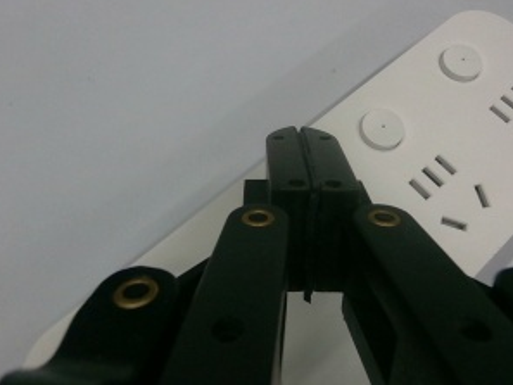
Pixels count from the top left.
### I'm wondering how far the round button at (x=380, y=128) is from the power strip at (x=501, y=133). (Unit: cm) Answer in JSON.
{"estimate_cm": 4.2}

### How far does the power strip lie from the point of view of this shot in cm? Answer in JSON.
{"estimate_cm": 12.6}

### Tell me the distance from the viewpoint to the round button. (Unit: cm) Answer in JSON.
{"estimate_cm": 12.4}

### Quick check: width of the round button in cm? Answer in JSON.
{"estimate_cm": 1.4}

